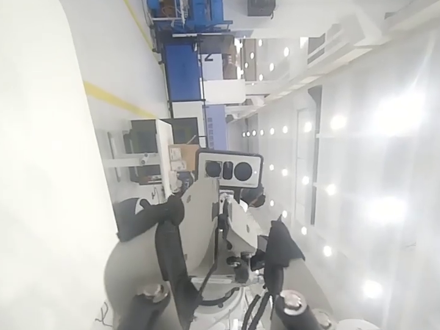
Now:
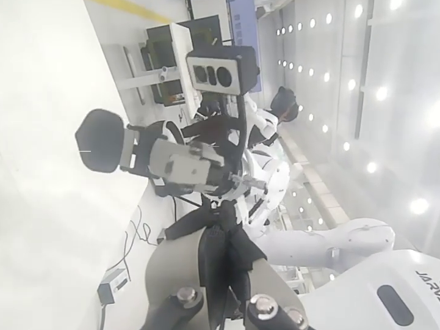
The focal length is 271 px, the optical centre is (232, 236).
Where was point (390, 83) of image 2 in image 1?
[338, 182]
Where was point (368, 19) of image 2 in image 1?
[316, 133]
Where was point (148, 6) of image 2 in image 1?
[135, 103]
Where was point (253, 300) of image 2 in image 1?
moved
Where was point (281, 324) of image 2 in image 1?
on the gripper
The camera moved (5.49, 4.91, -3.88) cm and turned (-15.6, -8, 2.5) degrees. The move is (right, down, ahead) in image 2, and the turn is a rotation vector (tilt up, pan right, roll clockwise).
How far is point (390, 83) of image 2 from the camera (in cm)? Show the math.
Match in image 1: (338, 182)
Lens distortion: small
Without the rotation = (338, 182) rotated by (15.6, 8, -2.5) degrees = (394, 85)
Disparity in x = 394 - 390 = 4 px, too small to triangulate
Estimated depth: about 469.7 cm
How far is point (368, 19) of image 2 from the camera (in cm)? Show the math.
Match in image 1: (316, 133)
Lens distortion: small
Without the rotation = (316, 133) rotated by (15.6, 8, -2.5) degrees = (371, 20)
Disparity in x = 371 - 368 = 3 px, too small to triangulate
Estimated depth: about 488.7 cm
